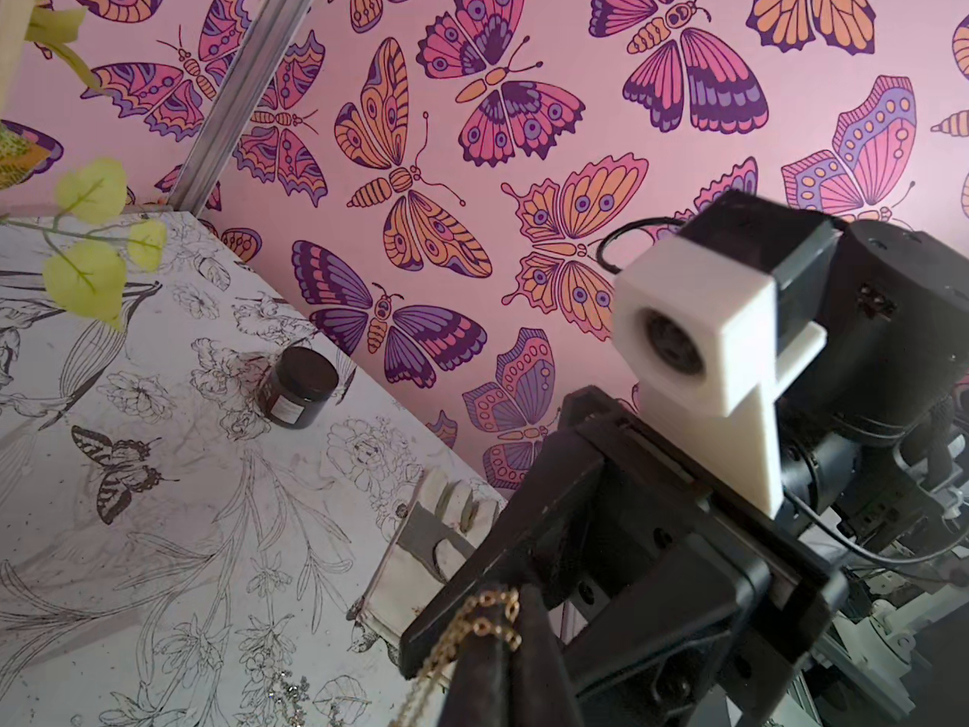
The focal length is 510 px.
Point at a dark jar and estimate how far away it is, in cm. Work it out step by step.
Position in the image: (298, 384)
Edge pixels: (269, 370), (322, 405)
Size in pixels = sqrt((322 - 269)^2 + (405 - 370)^2) = 64 px
Real size: about 6.7 cm
Depth = focal length * real size / size in pixels = 510 * 6.7 / 64 = 53.4 cm
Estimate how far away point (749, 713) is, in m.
0.172
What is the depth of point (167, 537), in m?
0.412
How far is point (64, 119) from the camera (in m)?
0.576
